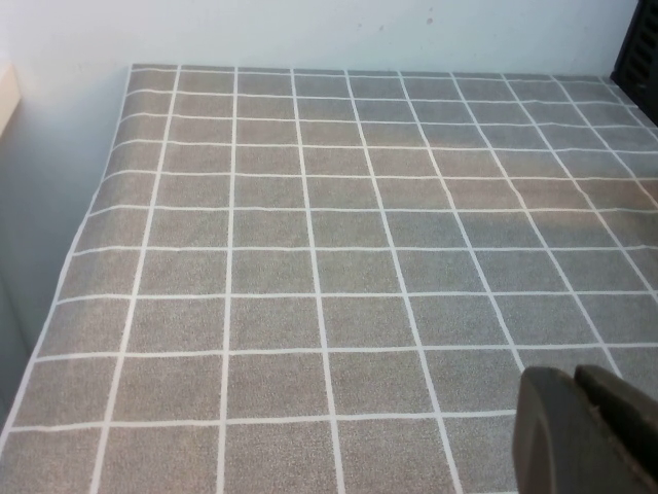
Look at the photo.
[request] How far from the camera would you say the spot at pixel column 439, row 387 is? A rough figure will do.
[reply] ~0.30 metres
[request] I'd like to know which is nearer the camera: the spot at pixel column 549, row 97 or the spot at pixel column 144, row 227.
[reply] the spot at pixel column 144, row 227
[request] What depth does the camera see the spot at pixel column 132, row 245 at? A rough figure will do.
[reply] ~0.36 metres
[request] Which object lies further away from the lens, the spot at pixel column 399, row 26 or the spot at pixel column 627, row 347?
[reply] the spot at pixel column 399, row 26
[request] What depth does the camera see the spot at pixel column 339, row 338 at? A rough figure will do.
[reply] ~0.32 metres
